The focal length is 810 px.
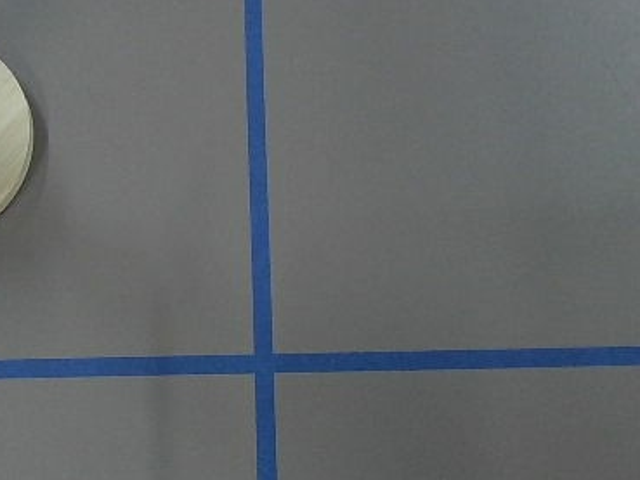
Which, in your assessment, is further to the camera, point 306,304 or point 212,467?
point 306,304

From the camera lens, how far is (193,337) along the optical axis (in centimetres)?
41.7

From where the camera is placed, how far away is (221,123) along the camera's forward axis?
1.470 feet

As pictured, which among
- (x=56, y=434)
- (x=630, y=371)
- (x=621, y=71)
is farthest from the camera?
(x=621, y=71)

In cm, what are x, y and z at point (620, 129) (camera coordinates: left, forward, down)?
(-16.5, 47.0, -6.1)

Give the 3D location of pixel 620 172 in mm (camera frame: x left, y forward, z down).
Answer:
(-163, 463, -37)

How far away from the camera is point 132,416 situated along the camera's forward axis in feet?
1.325

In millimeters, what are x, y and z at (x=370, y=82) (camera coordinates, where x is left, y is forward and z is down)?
(-28, 463, -89)

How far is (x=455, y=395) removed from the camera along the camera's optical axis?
423mm

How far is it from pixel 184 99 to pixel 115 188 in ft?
0.210

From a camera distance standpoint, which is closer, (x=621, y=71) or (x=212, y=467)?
(x=212, y=467)

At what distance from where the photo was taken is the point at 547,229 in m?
0.451

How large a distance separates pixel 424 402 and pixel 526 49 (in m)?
0.209

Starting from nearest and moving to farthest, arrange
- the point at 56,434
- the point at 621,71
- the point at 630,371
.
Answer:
the point at 56,434 → the point at 630,371 → the point at 621,71

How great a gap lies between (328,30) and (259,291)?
158 millimetres

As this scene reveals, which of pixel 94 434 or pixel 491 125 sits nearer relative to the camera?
pixel 94 434

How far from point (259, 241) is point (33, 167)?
0.131 metres

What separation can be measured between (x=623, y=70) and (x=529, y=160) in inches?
3.07

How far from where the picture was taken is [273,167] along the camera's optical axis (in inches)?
17.51

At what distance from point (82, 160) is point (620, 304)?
0.978ft

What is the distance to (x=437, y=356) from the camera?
42.8 cm

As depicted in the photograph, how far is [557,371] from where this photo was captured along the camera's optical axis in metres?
0.432

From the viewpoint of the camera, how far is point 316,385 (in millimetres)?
417
